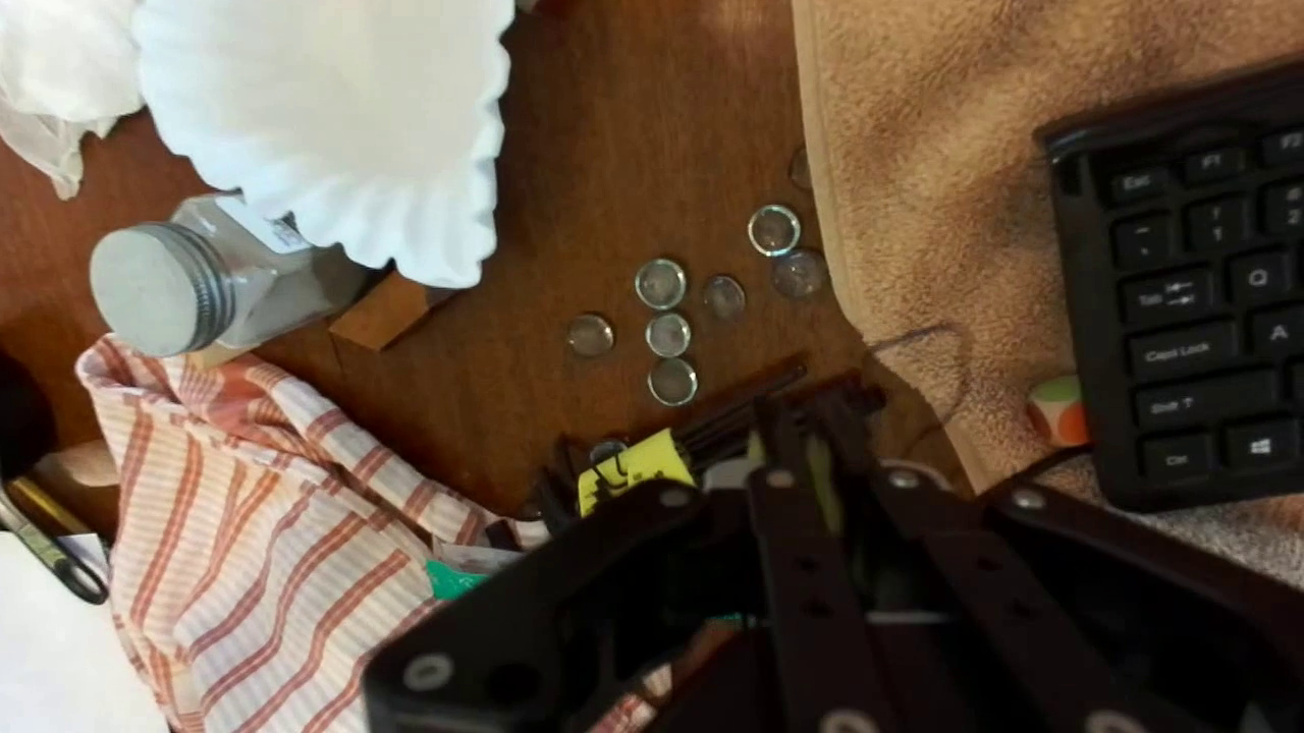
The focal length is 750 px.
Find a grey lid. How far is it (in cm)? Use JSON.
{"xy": [160, 286], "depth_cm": 23.6}
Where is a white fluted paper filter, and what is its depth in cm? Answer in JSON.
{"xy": [323, 100], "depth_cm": 28.6}
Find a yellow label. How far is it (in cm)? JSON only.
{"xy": [649, 461], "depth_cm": 32.2}
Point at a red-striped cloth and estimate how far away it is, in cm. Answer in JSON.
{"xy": [269, 578], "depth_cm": 37.2}
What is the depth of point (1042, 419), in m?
0.265
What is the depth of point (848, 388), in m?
0.299
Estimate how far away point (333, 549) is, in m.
0.356
